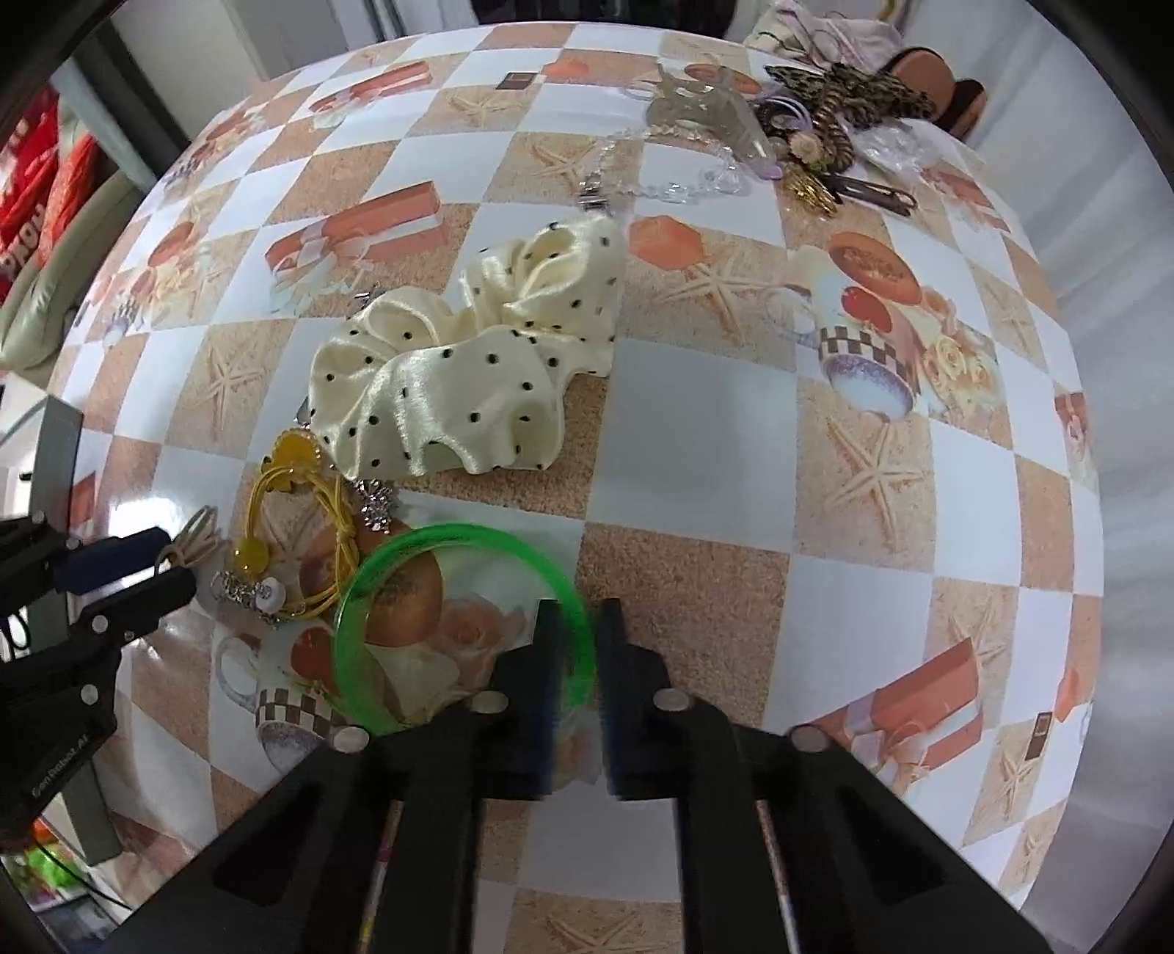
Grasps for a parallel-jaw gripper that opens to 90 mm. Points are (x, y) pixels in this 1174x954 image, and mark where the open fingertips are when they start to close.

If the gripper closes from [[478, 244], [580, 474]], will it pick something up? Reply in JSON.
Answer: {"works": true}

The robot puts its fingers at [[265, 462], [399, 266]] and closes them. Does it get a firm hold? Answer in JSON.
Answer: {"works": false, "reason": "slips"}

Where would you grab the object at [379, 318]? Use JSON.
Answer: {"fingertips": [[431, 285], [533, 519]]}

